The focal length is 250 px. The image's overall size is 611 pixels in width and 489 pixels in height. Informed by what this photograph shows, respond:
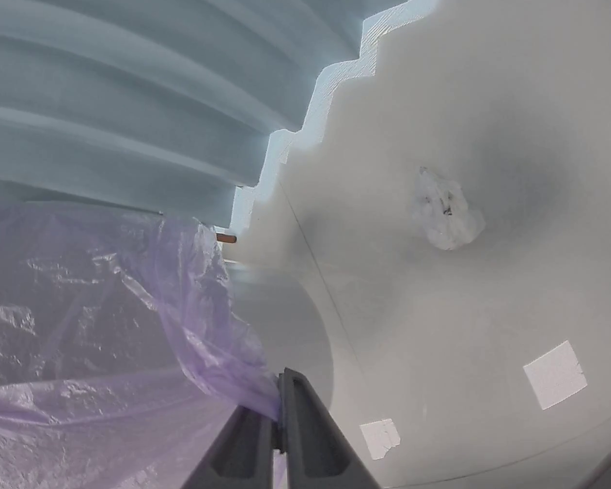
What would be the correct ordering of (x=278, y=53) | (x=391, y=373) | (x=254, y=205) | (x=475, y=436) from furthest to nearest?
(x=254, y=205)
(x=278, y=53)
(x=391, y=373)
(x=475, y=436)

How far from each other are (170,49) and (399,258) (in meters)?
0.565

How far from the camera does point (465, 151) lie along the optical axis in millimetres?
350

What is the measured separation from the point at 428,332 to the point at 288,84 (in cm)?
59.9

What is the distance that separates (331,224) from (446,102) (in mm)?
325

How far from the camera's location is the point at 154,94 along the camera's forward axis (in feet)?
1.505

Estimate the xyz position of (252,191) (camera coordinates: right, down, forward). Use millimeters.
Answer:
(-170, -174, 791)

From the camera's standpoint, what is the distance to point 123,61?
36.5 cm

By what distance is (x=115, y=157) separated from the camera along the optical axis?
1.696 ft

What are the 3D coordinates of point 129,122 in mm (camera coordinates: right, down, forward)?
(-385, -275, 444)

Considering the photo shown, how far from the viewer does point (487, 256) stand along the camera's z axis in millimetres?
315

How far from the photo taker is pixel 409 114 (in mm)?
429

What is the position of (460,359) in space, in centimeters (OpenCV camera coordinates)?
(23.0, 16.6, 31.7)

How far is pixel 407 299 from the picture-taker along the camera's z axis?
395 millimetres

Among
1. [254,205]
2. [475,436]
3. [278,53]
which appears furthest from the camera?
[254,205]

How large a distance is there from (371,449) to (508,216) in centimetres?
45.0

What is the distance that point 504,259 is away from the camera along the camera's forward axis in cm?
29.7

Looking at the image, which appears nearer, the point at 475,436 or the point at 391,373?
the point at 475,436

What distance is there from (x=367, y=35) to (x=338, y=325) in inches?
27.74

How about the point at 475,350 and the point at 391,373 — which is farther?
the point at 391,373

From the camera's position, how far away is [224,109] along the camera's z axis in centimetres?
56.5

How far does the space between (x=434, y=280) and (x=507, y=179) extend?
186 mm

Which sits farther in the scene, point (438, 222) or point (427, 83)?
point (427, 83)
